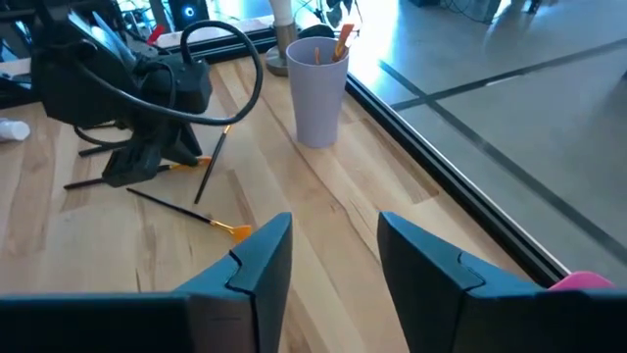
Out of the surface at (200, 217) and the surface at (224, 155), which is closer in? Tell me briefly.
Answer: Pretty sure it's the surface at (200, 217).
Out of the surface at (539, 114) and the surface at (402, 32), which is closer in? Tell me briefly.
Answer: Pretty sure it's the surface at (539, 114).
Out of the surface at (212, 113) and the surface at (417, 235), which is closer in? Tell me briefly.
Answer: Pretty sure it's the surface at (417, 235).
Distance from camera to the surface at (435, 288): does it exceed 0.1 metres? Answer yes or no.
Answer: no
